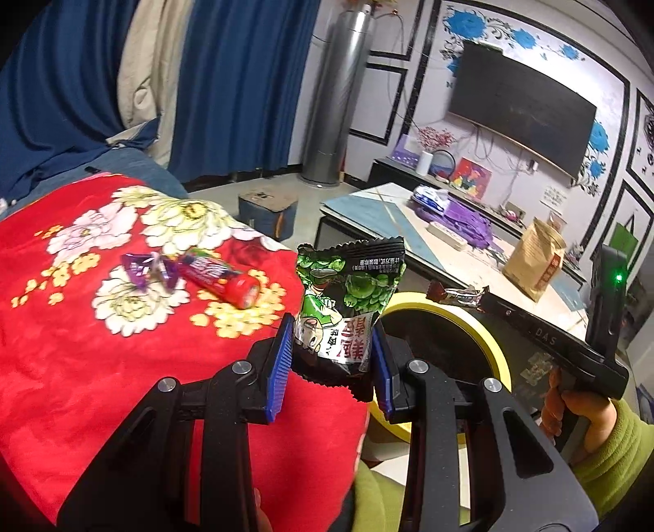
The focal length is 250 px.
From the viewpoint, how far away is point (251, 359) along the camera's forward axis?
83 millimetres

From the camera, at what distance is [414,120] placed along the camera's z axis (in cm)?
192.0

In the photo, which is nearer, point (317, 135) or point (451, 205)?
point (451, 205)

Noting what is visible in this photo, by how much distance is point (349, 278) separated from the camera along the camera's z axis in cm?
10.3

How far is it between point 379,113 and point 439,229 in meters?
1.768

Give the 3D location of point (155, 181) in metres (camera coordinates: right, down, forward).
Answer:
(-0.625, -0.288, 0.733)

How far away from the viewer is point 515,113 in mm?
1297

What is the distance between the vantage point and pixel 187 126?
52.97 inches

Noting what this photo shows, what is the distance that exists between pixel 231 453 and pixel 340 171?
101.24 inches

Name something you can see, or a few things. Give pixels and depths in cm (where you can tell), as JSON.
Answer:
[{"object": "green pea snack packet", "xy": [348, 303], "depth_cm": 10.1}, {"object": "red floral blanket", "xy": [82, 360]}]

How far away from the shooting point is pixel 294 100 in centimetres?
186.9

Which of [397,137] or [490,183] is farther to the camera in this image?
[397,137]

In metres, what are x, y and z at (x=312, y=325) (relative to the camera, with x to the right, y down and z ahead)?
(-0.006, 0.027, 0.102)

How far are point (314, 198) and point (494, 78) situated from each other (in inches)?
74.75

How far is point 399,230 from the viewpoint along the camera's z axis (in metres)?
0.847

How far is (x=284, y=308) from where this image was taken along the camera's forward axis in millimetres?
243

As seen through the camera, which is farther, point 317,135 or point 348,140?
point 348,140

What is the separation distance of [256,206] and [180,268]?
3.420 ft
